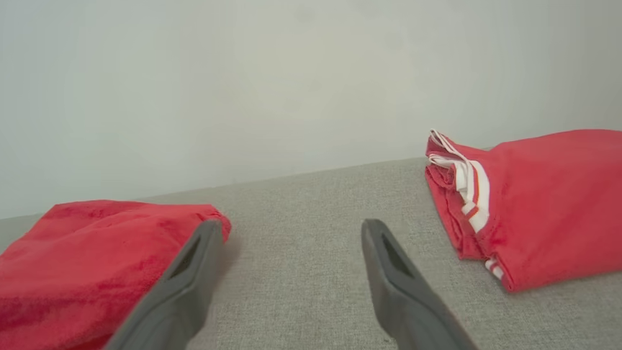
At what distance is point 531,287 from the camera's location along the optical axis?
0.621 ft

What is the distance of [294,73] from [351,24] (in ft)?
0.325

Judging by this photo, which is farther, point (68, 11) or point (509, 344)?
point (68, 11)

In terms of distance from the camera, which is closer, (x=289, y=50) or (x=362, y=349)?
(x=362, y=349)

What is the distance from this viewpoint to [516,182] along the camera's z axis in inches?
9.63

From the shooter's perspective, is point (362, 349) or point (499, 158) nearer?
point (362, 349)

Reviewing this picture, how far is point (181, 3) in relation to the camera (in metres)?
0.474

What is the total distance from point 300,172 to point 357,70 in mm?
175

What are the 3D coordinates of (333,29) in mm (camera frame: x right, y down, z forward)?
(30, -191, 472)

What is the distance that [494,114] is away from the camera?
49.7 centimetres

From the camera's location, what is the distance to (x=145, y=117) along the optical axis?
54.7 centimetres

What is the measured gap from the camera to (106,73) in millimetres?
524

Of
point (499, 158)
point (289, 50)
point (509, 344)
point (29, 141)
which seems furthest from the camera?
point (29, 141)

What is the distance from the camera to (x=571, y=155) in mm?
268

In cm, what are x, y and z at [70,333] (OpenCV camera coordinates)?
(-11.8, 7.8, 16.5)

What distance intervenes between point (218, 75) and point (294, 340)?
0.414 metres

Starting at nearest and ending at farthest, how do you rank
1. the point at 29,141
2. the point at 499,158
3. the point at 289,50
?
the point at 499,158 → the point at 289,50 → the point at 29,141

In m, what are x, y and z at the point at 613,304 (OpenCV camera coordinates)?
(0.156, 0.067, 0.178)

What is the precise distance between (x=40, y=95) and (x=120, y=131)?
0.138 meters

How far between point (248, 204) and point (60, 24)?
41.6cm

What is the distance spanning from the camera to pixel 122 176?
1.951 feet

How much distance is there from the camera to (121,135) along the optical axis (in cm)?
56.4

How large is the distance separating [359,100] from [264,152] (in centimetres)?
16.4
